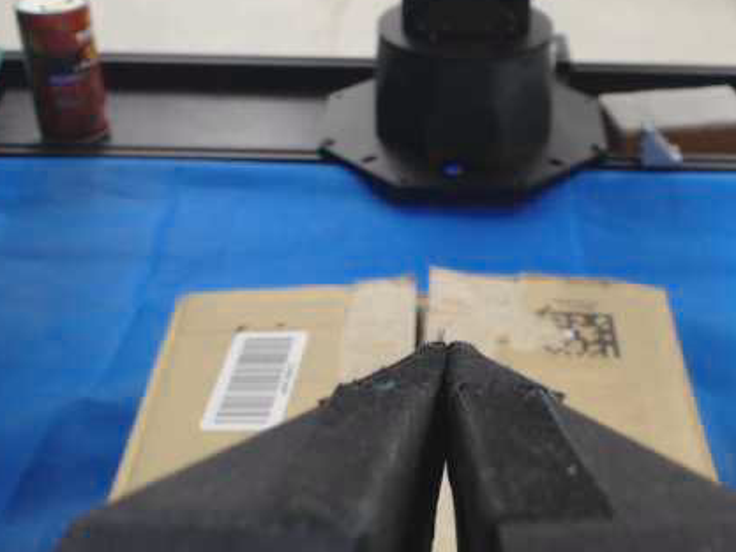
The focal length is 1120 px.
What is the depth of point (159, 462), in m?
0.36
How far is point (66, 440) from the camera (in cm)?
51.5
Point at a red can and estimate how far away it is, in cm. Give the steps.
Location: (60, 37)
Endpoints: (28, 74), (98, 61)
Apparent size = sqrt((98 - 28)^2 + (74 - 61)^2) = 71 px
True size: about 4.7 cm
Depth = focal length * true size / apparent size = 1120 * 4.7 / 71 = 74.1 cm
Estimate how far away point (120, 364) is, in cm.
56.6
